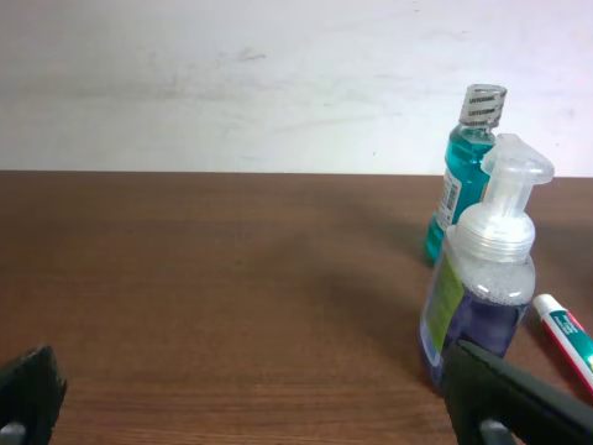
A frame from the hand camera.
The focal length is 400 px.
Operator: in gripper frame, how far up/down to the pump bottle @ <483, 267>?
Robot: 55 mm down.
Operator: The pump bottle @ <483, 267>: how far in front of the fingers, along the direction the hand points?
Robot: About 130 mm.
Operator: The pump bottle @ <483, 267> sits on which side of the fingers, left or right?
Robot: Right.
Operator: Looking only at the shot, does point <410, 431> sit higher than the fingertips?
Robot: No.
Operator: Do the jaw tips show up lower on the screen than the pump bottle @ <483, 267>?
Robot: Yes.
